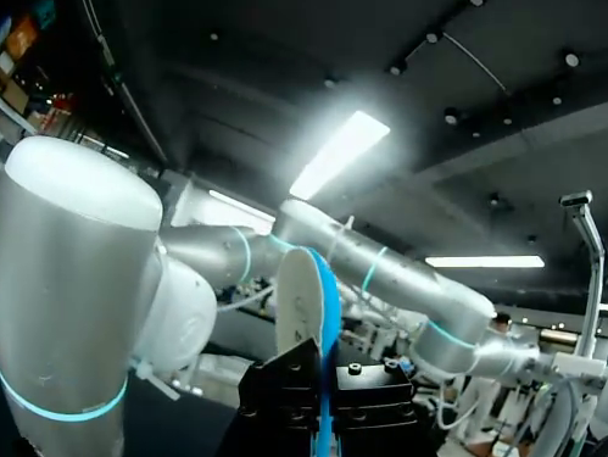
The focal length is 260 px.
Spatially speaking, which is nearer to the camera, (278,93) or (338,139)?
(338,139)

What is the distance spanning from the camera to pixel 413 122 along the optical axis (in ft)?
6.92

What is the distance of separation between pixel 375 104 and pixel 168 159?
4.10m

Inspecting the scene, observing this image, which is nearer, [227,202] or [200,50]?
[200,50]

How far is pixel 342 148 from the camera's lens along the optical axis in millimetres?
1993

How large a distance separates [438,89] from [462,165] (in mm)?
756

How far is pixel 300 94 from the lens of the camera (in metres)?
2.34

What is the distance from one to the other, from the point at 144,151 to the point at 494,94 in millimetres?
5128

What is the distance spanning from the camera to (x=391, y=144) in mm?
2479

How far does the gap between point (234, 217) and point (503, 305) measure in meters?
5.83

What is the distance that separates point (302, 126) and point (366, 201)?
56.08 inches

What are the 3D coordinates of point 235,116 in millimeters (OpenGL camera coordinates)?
(-871, 1417, -2957)

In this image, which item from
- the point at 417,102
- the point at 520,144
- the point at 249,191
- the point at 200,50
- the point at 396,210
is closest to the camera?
the point at 520,144

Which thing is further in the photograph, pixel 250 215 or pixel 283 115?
pixel 250 215

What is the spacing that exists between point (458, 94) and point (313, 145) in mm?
1784

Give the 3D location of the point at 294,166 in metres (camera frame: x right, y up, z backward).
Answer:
(-0.143, 0.875, -3.560)

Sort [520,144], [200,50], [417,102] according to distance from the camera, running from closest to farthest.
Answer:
[520,144]
[417,102]
[200,50]

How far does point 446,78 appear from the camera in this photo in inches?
60.04

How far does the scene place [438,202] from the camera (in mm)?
2848

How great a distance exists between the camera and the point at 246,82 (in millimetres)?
2375

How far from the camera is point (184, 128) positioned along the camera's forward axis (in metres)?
3.51

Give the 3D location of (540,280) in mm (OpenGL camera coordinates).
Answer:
(4331, -864, -3170)

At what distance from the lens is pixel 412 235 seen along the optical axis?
390.6 centimetres
